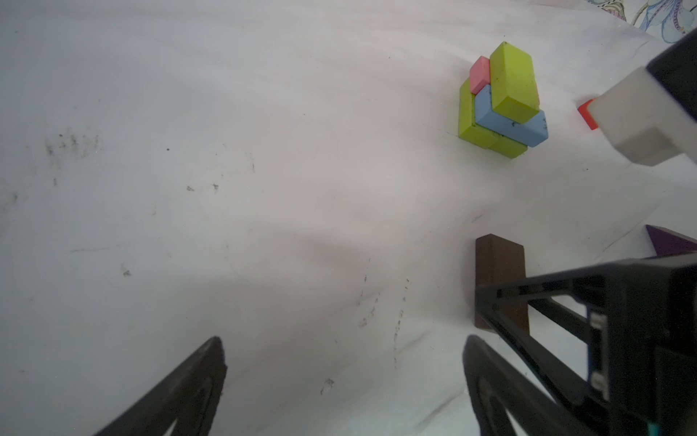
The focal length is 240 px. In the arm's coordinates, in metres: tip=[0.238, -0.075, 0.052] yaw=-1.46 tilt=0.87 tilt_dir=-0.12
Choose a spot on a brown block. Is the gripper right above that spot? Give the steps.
Brown block: pixel (499, 255)
Going straight down, the gripper lands at: (321, 342)
Error right in the image ≈ 0.119 m
Error up in the image ≈ 0.048 m
Image right, in the arm's axes = (cos(yaw), sin(yaw)) = (cos(-1.46), sin(-1.46)) = (0.111, -0.994)
Image up, in the arm's axes = (-sin(yaw), cos(yaw)) = (0.994, 0.111)
Move = error right * image right + error up * image up = 0.119 * (0.111, -0.994) + 0.048 * (0.994, 0.111) = (0.061, -0.113) m
Target = tip + move = (0.238, -0.075) + (0.061, -0.113) = (0.299, -0.188) m
Distance to move = sqrt(0.061^2 + (-0.113)^2) = 0.128 m
Lined up (within 0.02 m)? 0.128 >= 0.02, so no
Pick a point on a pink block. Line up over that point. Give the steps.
Pink block: pixel (480, 75)
Going straight down, the gripper lands at: (321, 342)
Error right in the image ≈ 0.126 m
Error up in the image ≈ 0.191 m
Image right, in the arm's axes = (cos(yaw), sin(yaw)) = (cos(-1.46), sin(-1.46)) = (0.111, -0.994)
Image up, in the arm's axes = (-sin(yaw), cos(yaw)) = (0.994, 0.111)
Move = error right * image right + error up * image up = 0.126 * (0.111, -0.994) + 0.191 * (0.994, 0.111) = (0.204, -0.104) m
Target = tip + move = (0.238, -0.075) + (0.204, -0.104) = (0.442, -0.179) m
Distance to move = sqrt(0.204^2 + (-0.104)^2) = 0.229 m
Lined up before the move (within 0.02 m)? 0.229 >= 0.02, so no
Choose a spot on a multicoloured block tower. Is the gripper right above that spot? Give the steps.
Multicoloured block tower: pixel (502, 117)
Going straight down, the gripper lands at: (321, 342)
Error right in the image ≈ 0.135 m
Error up in the image ≈ 0.150 m
Image right, in the arm's axes = (cos(yaw), sin(yaw)) = (cos(-1.46), sin(-1.46)) = (0.111, -0.994)
Image up, in the arm's axes = (-sin(yaw), cos(yaw)) = (0.994, 0.111)
Move = error right * image right + error up * image up = 0.135 * (0.111, -0.994) + 0.150 * (0.994, 0.111) = (0.164, -0.118) m
Target = tip + move = (0.238, -0.075) + (0.164, -0.118) = (0.402, -0.193) m
Distance to move = sqrt(0.164^2 + (-0.118)^2) = 0.202 m
Lined up (within 0.02 m)? 0.202 >= 0.02, so no
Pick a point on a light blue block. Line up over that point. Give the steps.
Light blue block: pixel (531, 132)
Going straight down, the gripper lands at: (321, 342)
Error right in the image ≈ 0.166 m
Error up in the image ≈ 0.144 m
Image right, in the arm's axes = (cos(yaw), sin(yaw)) = (cos(-1.46), sin(-1.46)) = (0.111, -0.994)
Image up, in the arm's axes = (-sin(yaw), cos(yaw)) = (0.994, 0.111)
Move = error right * image right + error up * image up = 0.166 * (0.111, -0.994) + 0.144 * (0.994, 0.111) = (0.162, -0.149) m
Target = tip + move = (0.238, -0.075) + (0.162, -0.149) = (0.400, -0.224) m
Distance to move = sqrt(0.162^2 + (-0.149)^2) = 0.220 m
Lined up before the move (within 0.02 m)? 0.220 >= 0.02, so no
